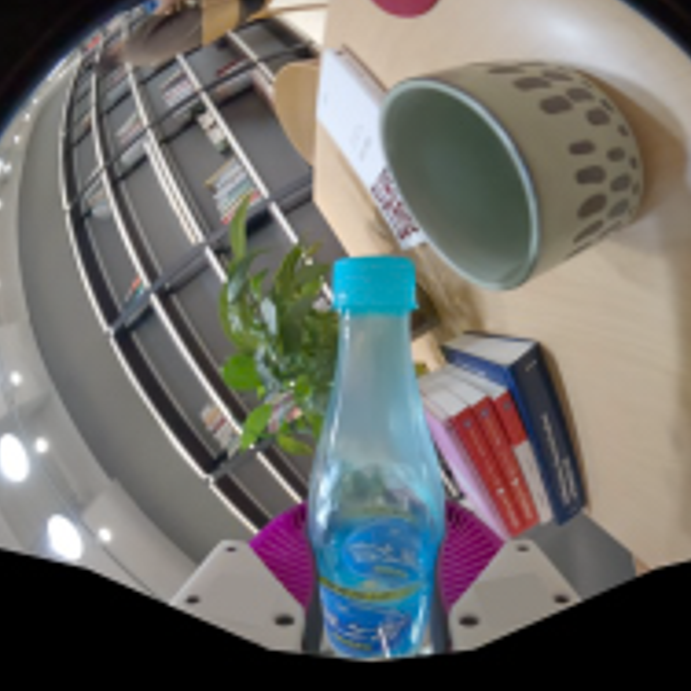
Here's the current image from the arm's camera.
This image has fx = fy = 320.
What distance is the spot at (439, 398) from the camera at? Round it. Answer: 33 cm
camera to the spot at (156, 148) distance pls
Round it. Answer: 139 cm
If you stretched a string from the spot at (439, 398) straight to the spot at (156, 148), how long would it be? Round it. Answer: 210 cm
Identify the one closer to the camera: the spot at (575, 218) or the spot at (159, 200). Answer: the spot at (575, 218)
